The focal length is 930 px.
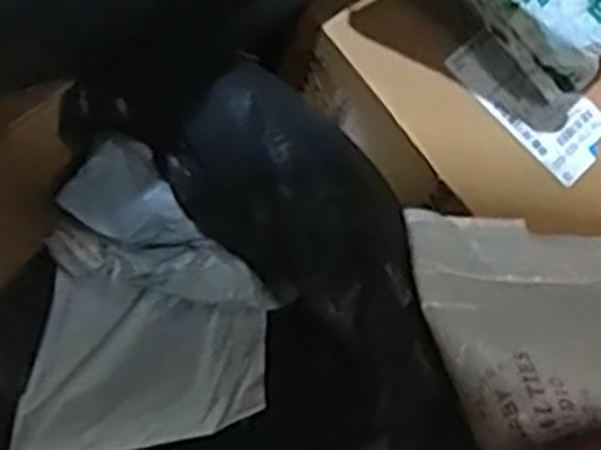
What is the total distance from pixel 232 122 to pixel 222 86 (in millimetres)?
25

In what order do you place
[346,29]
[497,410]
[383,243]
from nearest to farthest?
[497,410] → [383,243] → [346,29]

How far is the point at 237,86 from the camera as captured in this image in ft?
2.063

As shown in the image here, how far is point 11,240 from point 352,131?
0.821ft

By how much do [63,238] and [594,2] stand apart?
396 millimetres

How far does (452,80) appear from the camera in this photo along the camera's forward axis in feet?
2.202

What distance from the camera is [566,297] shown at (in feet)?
1.972

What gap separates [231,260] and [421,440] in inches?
7.24

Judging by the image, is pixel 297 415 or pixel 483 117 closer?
pixel 297 415

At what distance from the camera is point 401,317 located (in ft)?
1.864

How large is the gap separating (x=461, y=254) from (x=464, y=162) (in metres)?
0.081

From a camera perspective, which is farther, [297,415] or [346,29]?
[346,29]

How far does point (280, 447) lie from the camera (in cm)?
55.0

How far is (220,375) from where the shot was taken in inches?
23.83

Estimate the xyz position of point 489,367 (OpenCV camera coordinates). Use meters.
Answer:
(0.108, 0.082, 0.526)

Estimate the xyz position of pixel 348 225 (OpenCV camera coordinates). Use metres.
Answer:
(0.030, 0.000, 0.583)

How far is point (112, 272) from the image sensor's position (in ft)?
2.129

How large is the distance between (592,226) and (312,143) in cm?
21.4

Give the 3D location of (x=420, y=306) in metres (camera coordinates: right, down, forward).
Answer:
(0.074, 0.050, 0.572)

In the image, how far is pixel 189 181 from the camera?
664 millimetres

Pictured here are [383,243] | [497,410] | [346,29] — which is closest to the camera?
[497,410]

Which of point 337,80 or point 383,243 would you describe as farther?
point 337,80

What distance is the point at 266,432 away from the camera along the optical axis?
55.8cm
